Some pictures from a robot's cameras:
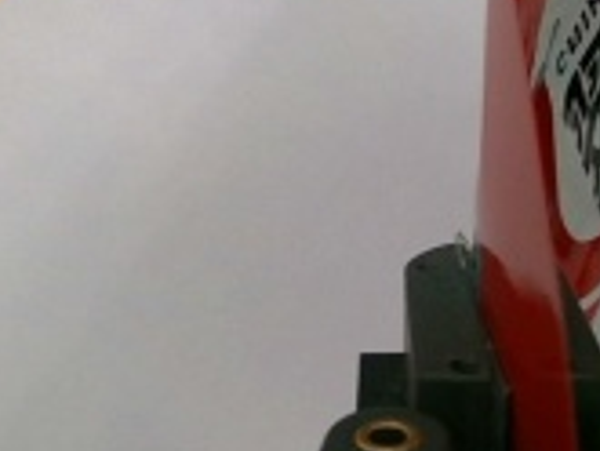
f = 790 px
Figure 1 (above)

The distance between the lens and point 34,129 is 362 mm.
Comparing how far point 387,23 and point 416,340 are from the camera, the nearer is point 416,340.
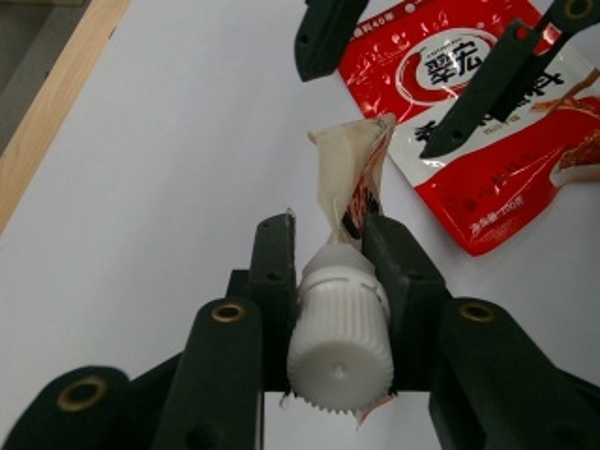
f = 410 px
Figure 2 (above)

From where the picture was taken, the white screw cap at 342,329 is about 75 mm away.
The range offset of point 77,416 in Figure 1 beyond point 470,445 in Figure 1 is 194 mm.
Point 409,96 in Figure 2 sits 329 mm from the camera.
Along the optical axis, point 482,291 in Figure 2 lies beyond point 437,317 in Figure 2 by 190 mm.
